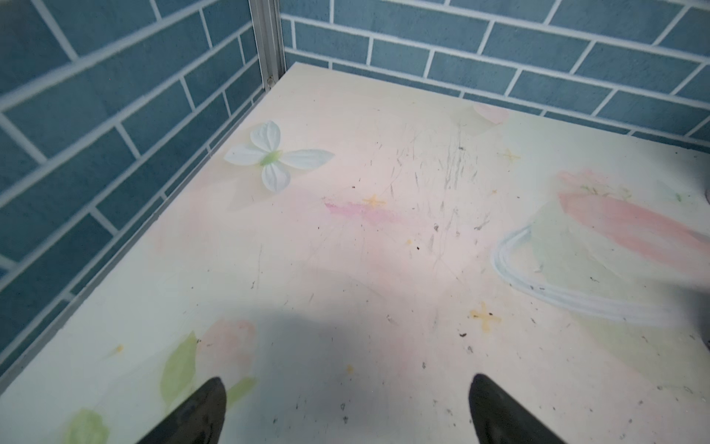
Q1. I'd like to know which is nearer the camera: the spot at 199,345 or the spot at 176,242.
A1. Out of the spot at 199,345 and the spot at 176,242, closest to the camera is the spot at 199,345.

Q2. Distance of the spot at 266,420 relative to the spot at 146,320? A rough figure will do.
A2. The segment joining the spot at 146,320 and the spot at 266,420 has a length of 11 centimeters.

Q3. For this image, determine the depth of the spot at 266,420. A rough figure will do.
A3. The spot at 266,420 has a depth from the camera of 15 centimeters.

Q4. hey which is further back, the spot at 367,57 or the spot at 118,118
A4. Ranking the spot at 367,57 and the spot at 118,118 by depth, the farther comes out as the spot at 367,57.

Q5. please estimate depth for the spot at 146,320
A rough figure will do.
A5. The spot at 146,320 appears at a camera distance of 18 centimeters.

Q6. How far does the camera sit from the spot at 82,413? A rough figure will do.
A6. The distance from the camera to the spot at 82,413 is 15 centimeters.

